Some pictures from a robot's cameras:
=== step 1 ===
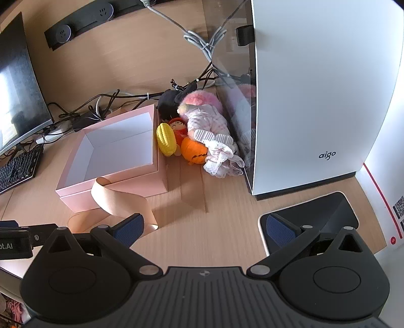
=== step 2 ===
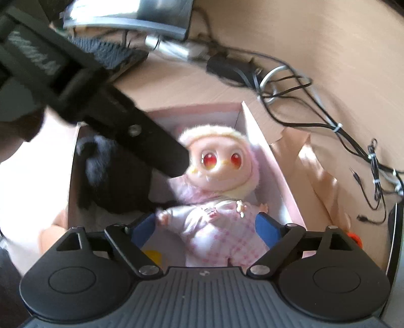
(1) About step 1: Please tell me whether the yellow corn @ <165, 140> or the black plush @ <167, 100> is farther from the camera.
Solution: black plush
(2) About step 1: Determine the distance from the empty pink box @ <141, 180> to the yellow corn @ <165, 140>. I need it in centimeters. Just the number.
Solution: 7.2
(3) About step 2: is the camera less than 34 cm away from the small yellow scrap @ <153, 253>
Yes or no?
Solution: Yes
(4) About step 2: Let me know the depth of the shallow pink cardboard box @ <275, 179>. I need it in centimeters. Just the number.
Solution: 17.5
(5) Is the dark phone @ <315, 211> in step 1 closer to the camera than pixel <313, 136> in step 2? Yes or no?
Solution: Yes
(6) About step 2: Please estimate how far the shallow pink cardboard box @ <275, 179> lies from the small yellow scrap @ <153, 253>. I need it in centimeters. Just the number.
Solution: 14.1
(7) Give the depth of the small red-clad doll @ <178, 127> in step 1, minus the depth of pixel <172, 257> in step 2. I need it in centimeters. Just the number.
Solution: 17.8
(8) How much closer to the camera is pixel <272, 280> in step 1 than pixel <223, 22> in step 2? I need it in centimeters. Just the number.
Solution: 26.0
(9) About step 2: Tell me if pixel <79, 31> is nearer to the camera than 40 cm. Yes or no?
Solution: No
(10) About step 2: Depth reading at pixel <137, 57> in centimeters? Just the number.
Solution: 33.6
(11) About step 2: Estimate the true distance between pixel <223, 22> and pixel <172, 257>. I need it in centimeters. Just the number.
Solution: 43.7
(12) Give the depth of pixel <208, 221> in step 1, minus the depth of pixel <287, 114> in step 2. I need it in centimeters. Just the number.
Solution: -4.9
